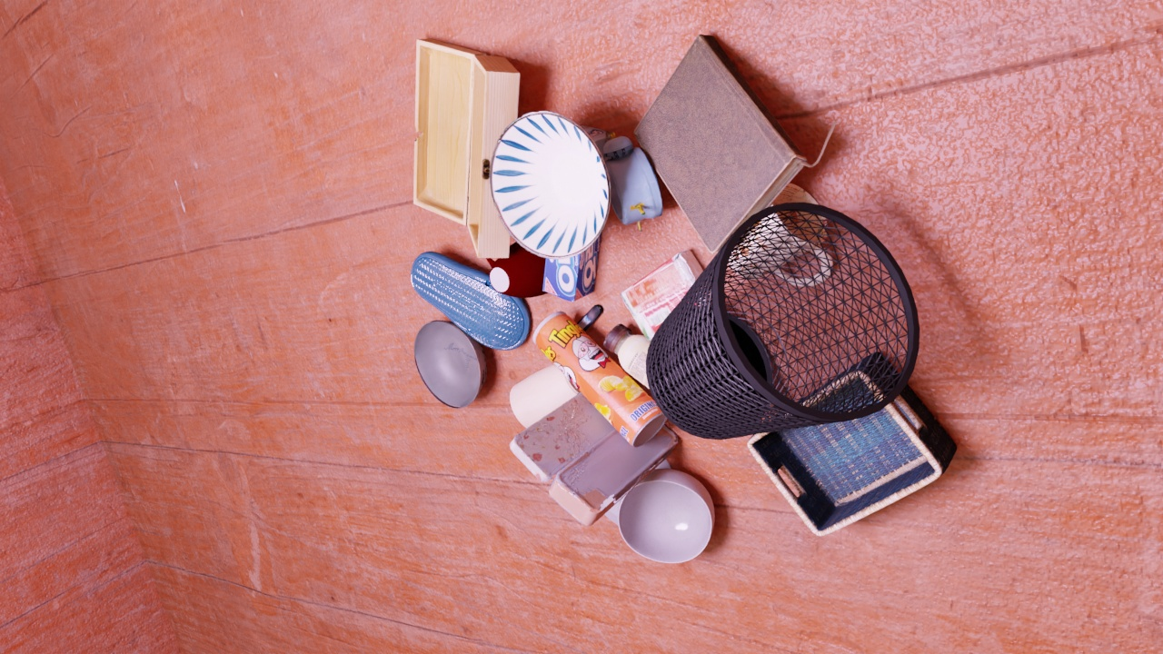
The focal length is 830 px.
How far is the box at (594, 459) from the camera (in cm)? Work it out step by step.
Opposite edges: (573, 517), (671, 429)
Real span ≈ 17.5 cm
Span in the image = √((671 - 573)² + (517 - 429)²) = 132 px
Distance from the camera = focal length × real span / span in the image = 830 × 17.5 / 132 = 110.0 cm
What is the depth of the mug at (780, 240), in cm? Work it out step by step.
Opposite edges: (727, 263), (830, 263)
Real span ≈ 11.7 cm
Span in the image = 830 - 727 = 103 px
Distance from the camera = focal length × real span / span in the image = 830 × 11.7 / 103 = 94.3 cm
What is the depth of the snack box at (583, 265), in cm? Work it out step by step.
Opposite edges: (594, 128), (565, 300)
Real span ≈ 23.1 cm
Span in the image = √((594 - 565)² + (300 - 128)²) = 174 px
Distance from the camera = focal length × real span / span in the image = 830 × 23.1 / 174 = 110.2 cm
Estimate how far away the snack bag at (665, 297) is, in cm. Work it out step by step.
Opposite edges: (632, 317), (702, 268)
Real span ≈ 10.9 cm
Span in the image = √((702 - 632)² + (317 - 268)²) = 85 px
Distance from the camera = focal length × real span / span in the image = 830 × 10.9 / 85 = 106.4 cm
